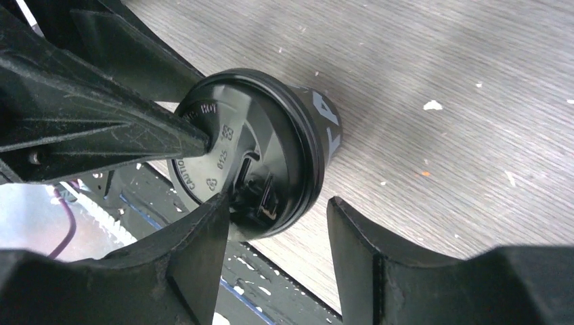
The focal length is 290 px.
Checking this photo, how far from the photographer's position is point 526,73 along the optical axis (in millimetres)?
165

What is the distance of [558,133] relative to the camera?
0.166m

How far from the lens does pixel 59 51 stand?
0.338 feet

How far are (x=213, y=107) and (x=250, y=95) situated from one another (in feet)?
0.070

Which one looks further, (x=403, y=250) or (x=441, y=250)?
(x=441, y=250)

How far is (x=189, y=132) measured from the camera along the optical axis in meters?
0.137

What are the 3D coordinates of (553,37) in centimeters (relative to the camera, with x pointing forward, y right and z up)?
(15.6, 14.5, 6.9)

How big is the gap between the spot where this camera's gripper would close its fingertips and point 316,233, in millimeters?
116

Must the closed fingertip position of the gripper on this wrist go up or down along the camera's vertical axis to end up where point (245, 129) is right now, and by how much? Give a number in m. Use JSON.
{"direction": "up", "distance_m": 0.035}

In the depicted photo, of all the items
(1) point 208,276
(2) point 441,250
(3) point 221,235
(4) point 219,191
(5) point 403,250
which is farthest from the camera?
(2) point 441,250

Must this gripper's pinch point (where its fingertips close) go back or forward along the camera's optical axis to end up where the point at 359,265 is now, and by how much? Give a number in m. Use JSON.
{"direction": "back", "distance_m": 0.060}

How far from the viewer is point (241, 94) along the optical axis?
0.132 metres

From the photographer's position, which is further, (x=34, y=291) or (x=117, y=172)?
(x=117, y=172)

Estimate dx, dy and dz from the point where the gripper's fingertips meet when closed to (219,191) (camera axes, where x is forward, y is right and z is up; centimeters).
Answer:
(0.3, -3.0, 0.5)

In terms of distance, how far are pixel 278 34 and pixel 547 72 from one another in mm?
170

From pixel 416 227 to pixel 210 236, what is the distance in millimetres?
164

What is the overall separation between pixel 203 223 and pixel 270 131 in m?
0.050

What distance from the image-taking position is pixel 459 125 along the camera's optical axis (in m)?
0.186

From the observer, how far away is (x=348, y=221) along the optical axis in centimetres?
10.5

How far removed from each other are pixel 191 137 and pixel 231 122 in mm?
20

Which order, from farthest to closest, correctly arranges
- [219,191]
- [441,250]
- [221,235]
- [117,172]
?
[117,172], [441,250], [219,191], [221,235]

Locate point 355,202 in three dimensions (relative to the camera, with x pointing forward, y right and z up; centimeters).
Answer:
(23.1, 5.6, -2.9)

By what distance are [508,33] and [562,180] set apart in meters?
0.092

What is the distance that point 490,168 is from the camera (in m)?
0.185

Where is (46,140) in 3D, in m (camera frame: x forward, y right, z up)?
(0.116, -0.095, 0.010)

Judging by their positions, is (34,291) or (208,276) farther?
(208,276)

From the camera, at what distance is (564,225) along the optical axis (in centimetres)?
17.6
